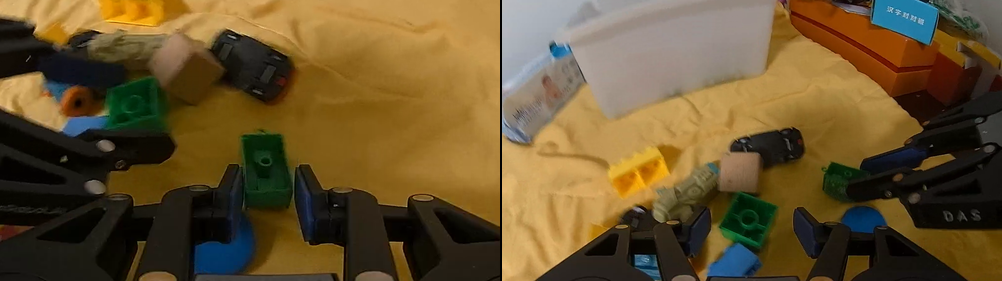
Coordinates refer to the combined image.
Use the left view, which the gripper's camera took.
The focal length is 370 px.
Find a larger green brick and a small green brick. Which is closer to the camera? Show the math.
Larger green brick: at (135, 106), depth ~ 20.6 cm
Small green brick: at (265, 176), depth ~ 16.1 cm
Depths: 16.1 < 20.6
Closer: small green brick
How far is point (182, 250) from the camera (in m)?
0.07
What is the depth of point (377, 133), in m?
0.20
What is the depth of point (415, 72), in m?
0.22
